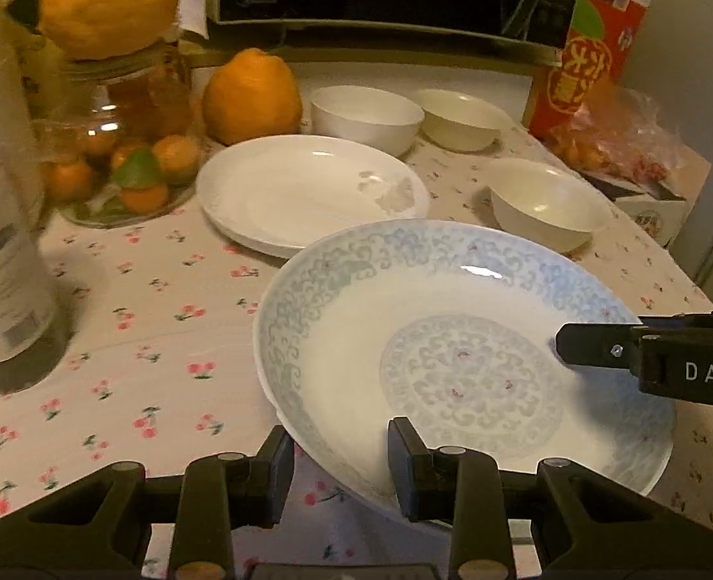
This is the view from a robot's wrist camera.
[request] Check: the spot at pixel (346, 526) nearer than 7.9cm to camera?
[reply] No
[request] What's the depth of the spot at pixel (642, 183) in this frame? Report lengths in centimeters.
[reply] I'd estimate 76.0cm.
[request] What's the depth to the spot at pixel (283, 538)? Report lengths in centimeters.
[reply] Its depth is about 18.3cm.
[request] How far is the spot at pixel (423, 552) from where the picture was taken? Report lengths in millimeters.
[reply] Maybe 185mm.
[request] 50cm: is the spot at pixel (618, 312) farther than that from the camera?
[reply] No
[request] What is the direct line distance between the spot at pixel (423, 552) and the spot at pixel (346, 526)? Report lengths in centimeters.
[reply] It's about 3.6cm.
